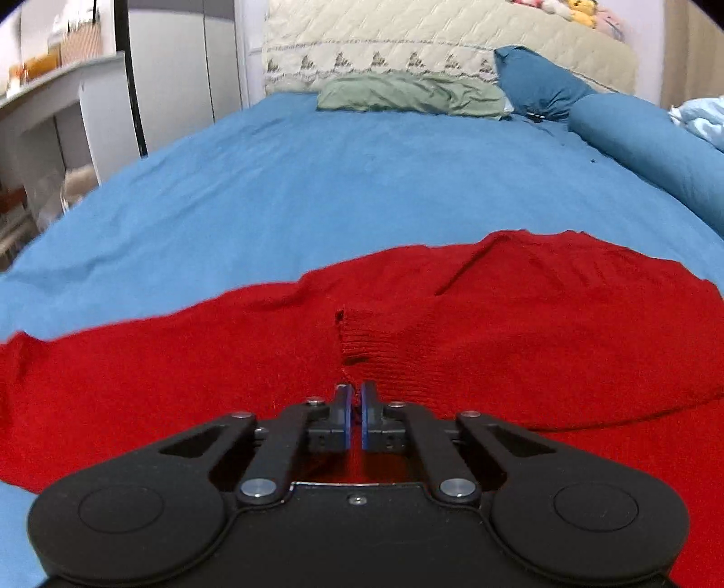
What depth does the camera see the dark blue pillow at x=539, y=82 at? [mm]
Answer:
973 mm
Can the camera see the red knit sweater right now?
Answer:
yes
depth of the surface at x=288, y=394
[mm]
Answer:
152 mm
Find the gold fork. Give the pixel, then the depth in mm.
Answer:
not in this picture
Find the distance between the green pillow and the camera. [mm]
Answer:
882 mm
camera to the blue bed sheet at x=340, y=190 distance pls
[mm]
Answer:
365 mm
